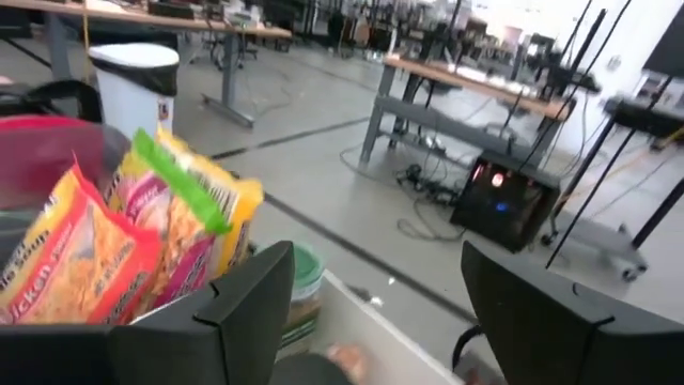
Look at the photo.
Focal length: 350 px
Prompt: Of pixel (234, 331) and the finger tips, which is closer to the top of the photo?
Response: The finger tips.

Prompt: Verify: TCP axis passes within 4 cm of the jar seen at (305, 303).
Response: no

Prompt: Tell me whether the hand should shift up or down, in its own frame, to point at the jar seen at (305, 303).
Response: Down.

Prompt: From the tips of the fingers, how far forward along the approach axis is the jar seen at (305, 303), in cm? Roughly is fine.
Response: Approx. 8 cm.

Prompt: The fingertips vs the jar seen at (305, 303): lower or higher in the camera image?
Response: Higher.

